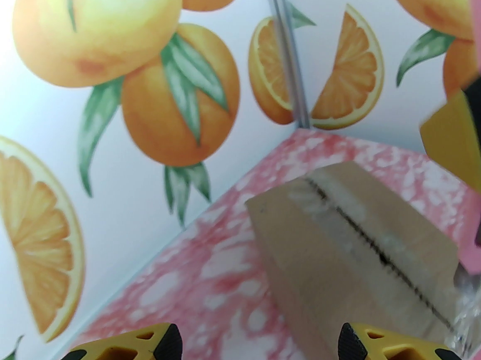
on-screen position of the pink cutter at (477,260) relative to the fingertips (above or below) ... above
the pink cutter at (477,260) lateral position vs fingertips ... 11 centimetres to the right
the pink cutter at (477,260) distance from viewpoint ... 10 centimetres
